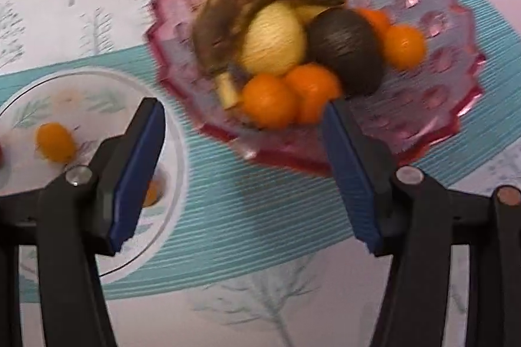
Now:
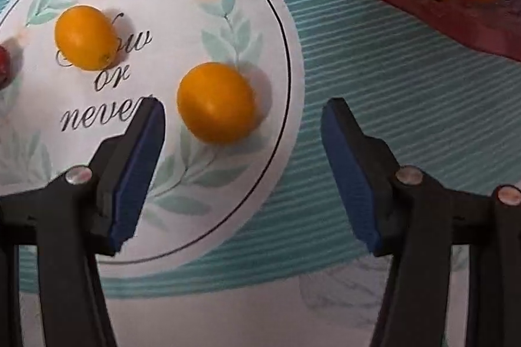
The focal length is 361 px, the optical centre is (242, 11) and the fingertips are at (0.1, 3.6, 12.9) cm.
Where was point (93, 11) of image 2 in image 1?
[60, 125]
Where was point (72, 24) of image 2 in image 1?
[46, 132]
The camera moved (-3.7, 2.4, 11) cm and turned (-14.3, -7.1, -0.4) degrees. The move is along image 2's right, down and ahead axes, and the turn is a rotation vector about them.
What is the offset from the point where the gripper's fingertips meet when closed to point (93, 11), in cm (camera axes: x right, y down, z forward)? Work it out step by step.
Same point in image 1: (60, 125)
Lens distortion: too large to triangulate
Depth ≈ 17.1 cm
Right of the camera ≈ -7.5 cm
Down from the camera ≈ 0.0 cm
From the fingertips = (right, down, depth) − fingertips = (-7.5, 0.0, 17.1) − (0.1, 3.6, 12.9) = (-7.6, -3.6, 4.2) cm
Is that point where the fingertips would close? no
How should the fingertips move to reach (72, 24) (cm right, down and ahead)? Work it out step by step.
Same point in image 1: (46, 132)
Lens distortion: too large to triangulate
Depth ≈ 16.5 cm
Right of the camera ≈ -8.5 cm
Down from the camera ≈ 0.7 cm
From the fingertips = (right, down, depth) − fingertips = (-8.5, 0.7, 16.5) − (0.1, 3.6, 12.9) = (-8.6, -2.9, 3.6) cm
Is that point where the fingertips would close? no
